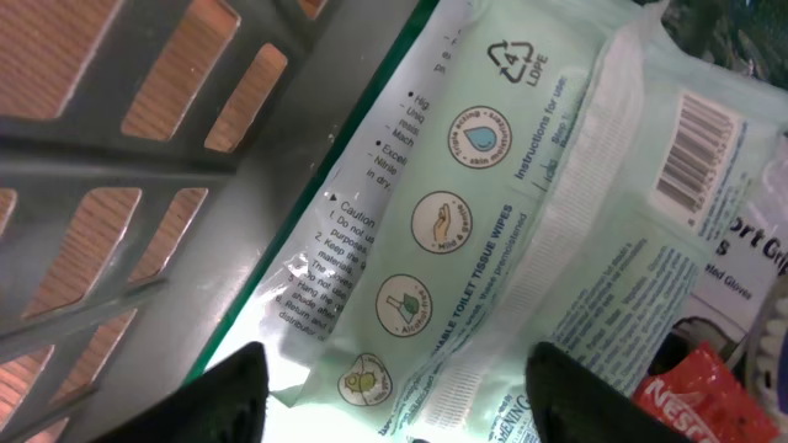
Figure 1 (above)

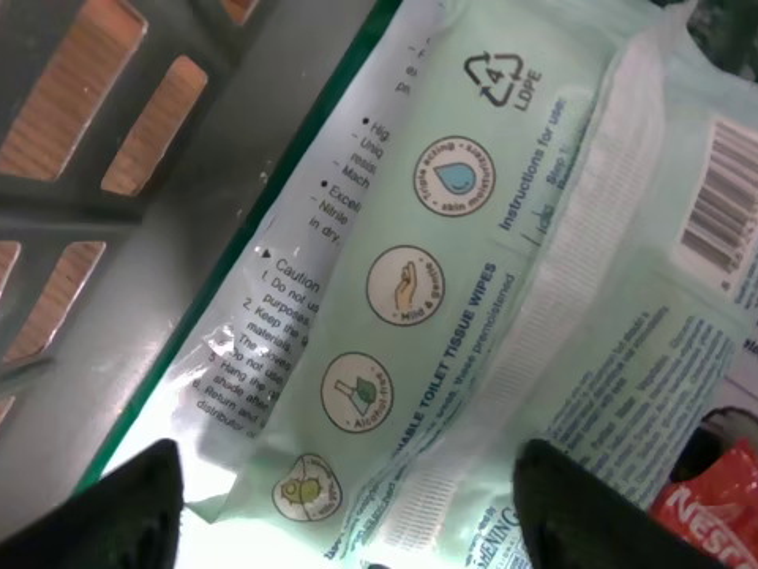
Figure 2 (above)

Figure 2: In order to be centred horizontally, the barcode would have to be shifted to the left.
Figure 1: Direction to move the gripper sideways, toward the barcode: right.
